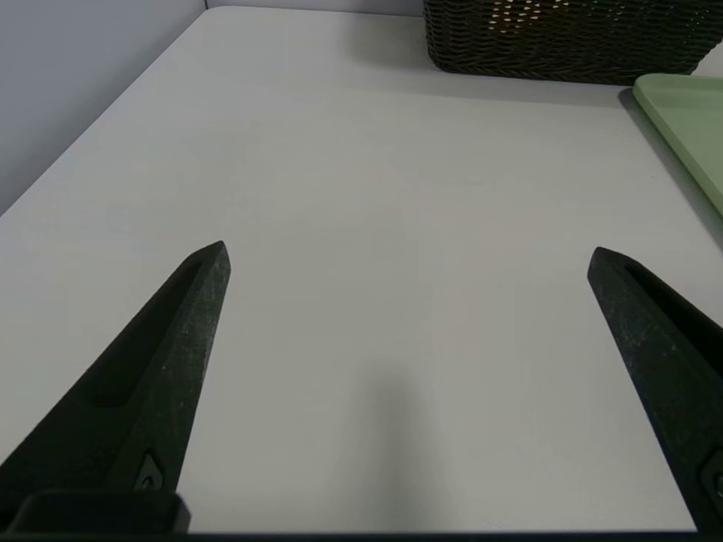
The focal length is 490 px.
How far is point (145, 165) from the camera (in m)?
0.318
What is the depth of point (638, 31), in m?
0.391
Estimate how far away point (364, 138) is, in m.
0.352
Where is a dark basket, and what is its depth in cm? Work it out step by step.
Location: (581, 45)
Edge pixels: (426, 42), (720, 42)
Apparent size = 720 - 426 = 294 px
Actual size ≈ 24.3 cm
Depth = focal length × actual size / apparent size = 490 × 24.3 / 294 = 40.5 cm
